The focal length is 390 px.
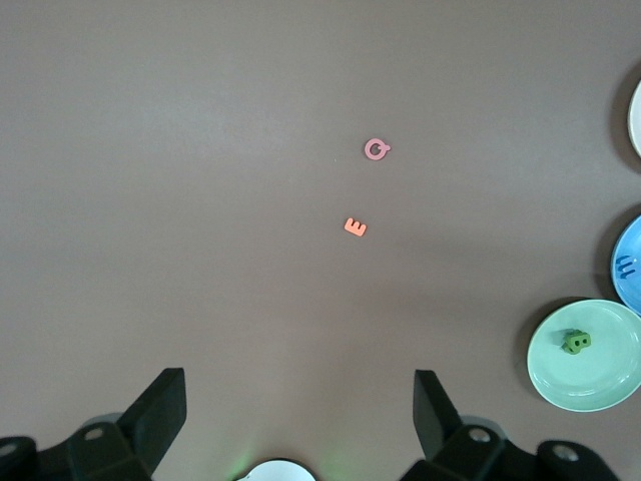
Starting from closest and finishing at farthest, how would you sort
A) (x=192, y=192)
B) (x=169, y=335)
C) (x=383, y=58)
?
1. (x=383, y=58)
2. (x=192, y=192)
3. (x=169, y=335)

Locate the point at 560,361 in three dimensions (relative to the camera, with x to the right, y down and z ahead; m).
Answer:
(0.405, 0.200, 0.659)

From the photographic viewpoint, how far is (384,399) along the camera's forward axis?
0.689 m

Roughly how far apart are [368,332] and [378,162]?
28.5 cm

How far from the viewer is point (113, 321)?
685 mm

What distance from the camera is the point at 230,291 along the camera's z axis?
66.6 centimetres

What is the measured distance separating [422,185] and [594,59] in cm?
31.2

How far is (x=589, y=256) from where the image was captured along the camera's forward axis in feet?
2.064

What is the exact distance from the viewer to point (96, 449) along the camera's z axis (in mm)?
99

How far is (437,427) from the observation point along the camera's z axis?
0.116 metres

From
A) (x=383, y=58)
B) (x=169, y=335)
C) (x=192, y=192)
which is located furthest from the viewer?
(x=169, y=335)

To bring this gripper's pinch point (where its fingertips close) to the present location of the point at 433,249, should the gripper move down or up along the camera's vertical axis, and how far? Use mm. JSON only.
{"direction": "up", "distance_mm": 55}

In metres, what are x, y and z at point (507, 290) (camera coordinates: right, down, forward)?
(0.306, 0.076, 0.645)

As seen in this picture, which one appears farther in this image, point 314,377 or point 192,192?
point 314,377

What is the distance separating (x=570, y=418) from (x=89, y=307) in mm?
873

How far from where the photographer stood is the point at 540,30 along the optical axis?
22.61 inches

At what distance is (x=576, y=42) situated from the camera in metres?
0.575

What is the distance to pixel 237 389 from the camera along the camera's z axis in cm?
69.8

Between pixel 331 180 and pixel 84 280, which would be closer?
pixel 331 180

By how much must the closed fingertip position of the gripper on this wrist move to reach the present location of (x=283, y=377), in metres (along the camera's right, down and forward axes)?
(-0.060, 0.174, 0.526)

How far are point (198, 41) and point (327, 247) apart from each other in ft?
1.243

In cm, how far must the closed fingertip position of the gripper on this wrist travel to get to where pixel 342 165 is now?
49.6

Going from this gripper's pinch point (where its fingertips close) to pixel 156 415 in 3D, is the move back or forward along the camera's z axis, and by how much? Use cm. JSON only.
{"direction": "back", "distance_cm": 3.9}

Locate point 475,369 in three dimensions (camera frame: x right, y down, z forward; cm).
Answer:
(26.3, 21.6, 67.1)

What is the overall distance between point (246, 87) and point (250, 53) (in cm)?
5.1

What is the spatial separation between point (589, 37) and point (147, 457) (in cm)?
74.1

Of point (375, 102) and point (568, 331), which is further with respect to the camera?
point (568, 331)
